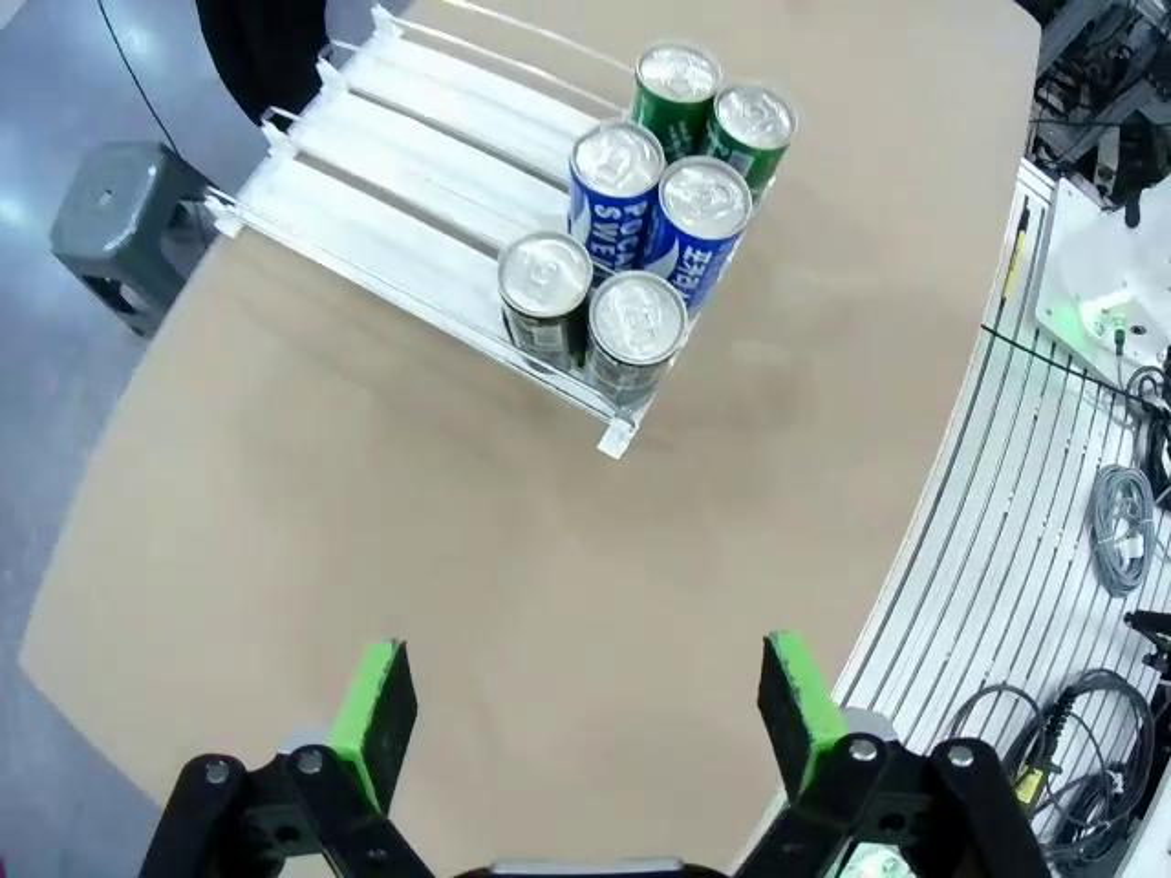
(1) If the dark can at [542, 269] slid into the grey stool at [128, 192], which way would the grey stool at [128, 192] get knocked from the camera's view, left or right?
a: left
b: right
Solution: a
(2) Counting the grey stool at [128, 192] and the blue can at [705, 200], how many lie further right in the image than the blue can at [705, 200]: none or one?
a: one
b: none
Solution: b
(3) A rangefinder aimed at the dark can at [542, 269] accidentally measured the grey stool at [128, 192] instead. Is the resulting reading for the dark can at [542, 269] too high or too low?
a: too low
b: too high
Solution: b
